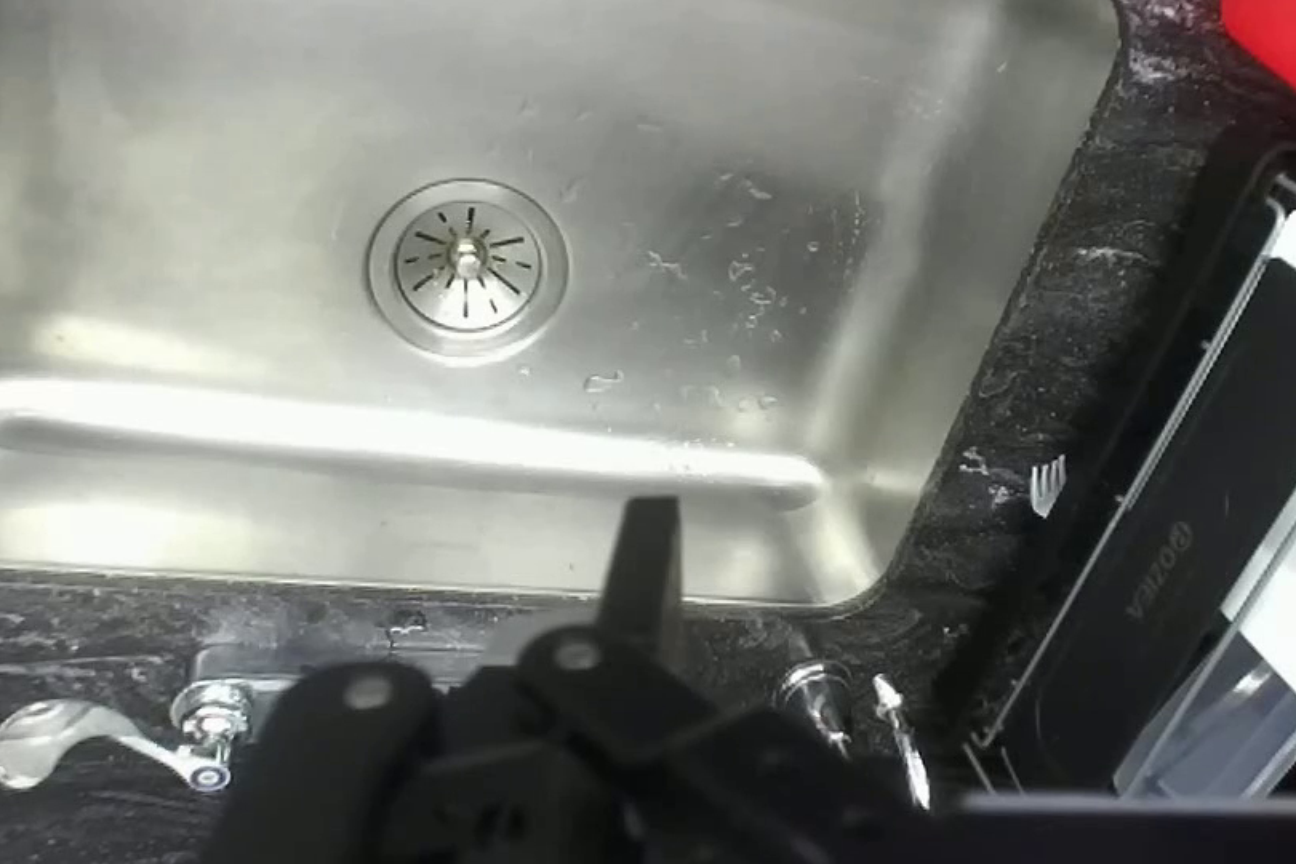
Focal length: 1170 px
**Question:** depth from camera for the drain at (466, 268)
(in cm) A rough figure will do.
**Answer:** 70 centimetres

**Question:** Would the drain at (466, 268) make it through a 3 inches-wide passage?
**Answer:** no

